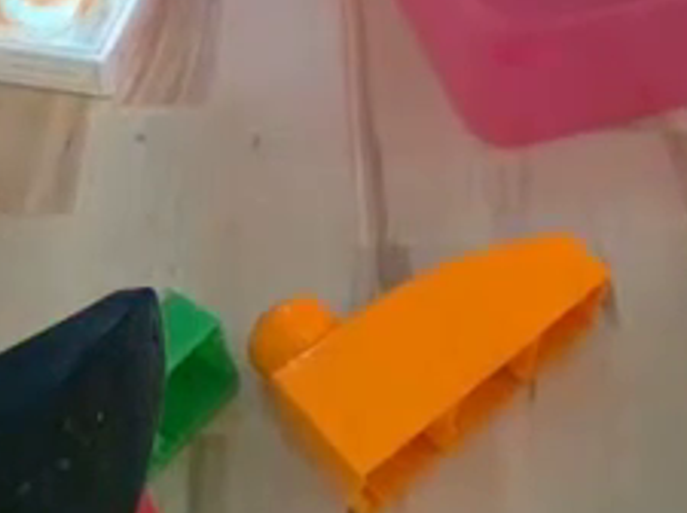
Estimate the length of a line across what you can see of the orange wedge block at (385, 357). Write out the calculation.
Physical size ~ 8.4 cm
Opposite edges: (296, 436), (516, 242)
Size in the image = sqrt((516 - 296)**2 + (436 - 242)**2) = 293 px
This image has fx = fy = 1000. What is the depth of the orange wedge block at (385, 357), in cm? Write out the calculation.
Distance from the camera = focal length * physical size / size in the image = 1000 * 8.4 / 293 = 28.7 cm
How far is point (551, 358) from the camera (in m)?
0.304
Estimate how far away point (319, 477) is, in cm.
27.6
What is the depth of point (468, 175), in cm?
34.9
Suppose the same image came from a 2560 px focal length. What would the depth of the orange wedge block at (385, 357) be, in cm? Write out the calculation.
Distance from the camera = focal length * physical size / size in the image = 2560 * 8.4 / 293 = 73.4 cm
